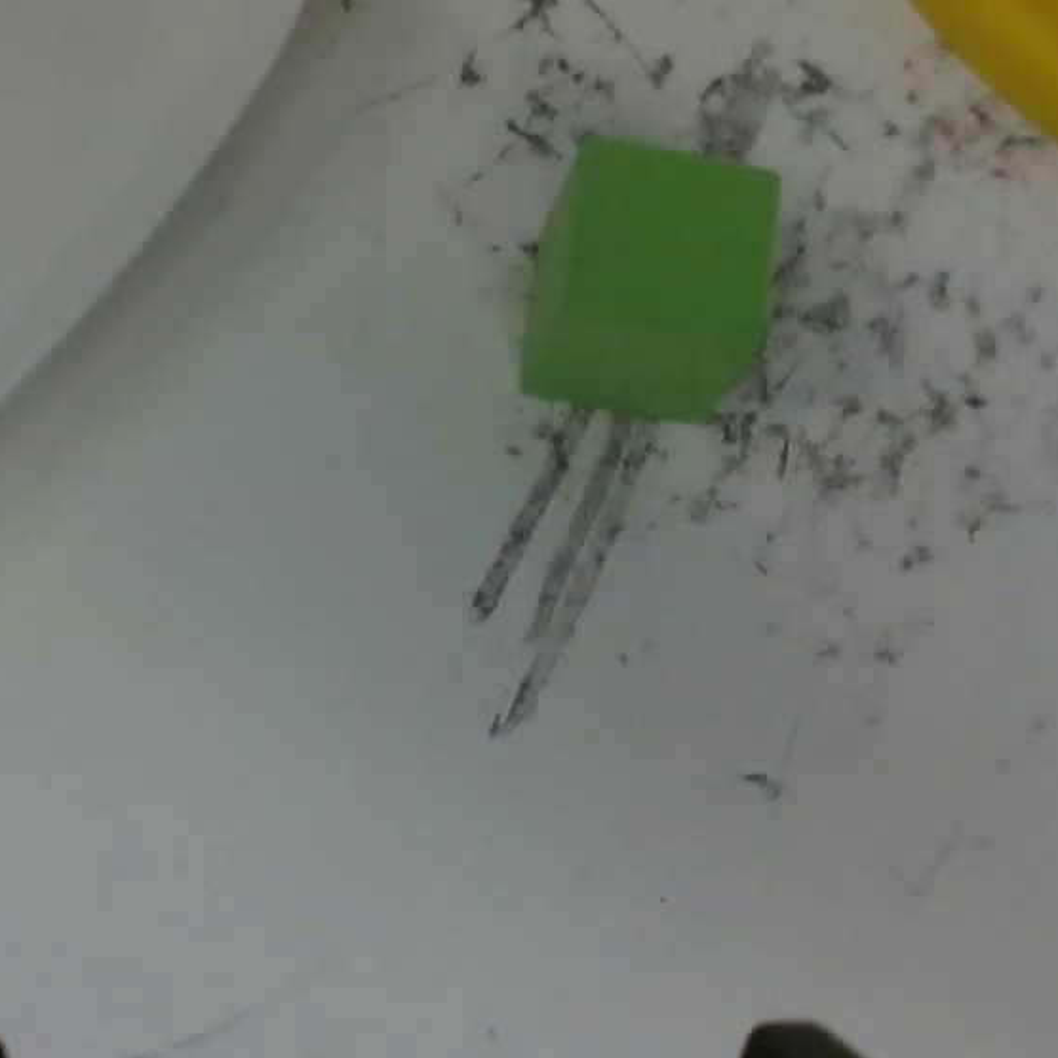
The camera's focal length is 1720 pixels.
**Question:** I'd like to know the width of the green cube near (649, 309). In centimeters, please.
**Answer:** 4.1

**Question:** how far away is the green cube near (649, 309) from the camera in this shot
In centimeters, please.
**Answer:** 29.1

